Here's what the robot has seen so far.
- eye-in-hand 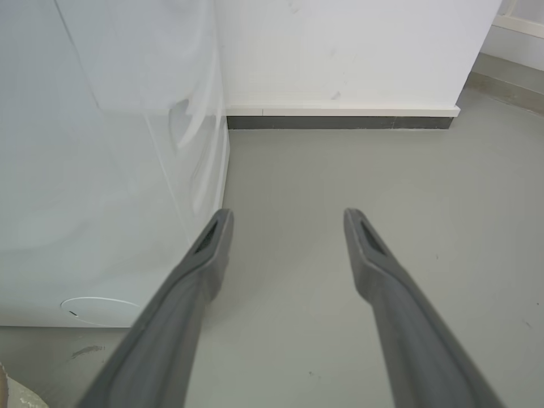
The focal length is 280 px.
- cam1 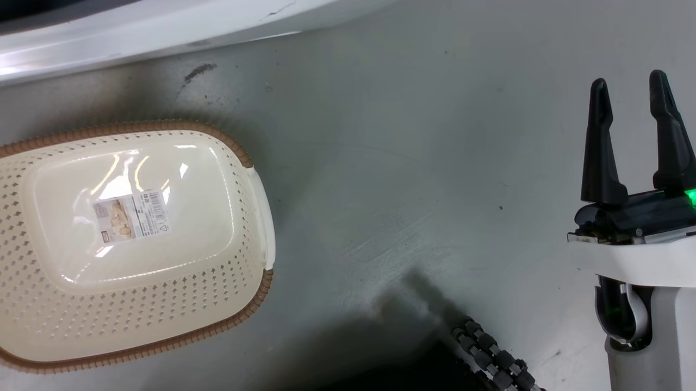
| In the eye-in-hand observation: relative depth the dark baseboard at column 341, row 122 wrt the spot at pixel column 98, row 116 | 0.660 m |
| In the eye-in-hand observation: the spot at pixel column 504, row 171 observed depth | 0.699 m |
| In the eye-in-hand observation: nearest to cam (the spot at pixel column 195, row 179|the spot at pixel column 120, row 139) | the spot at pixel column 120, row 139 |
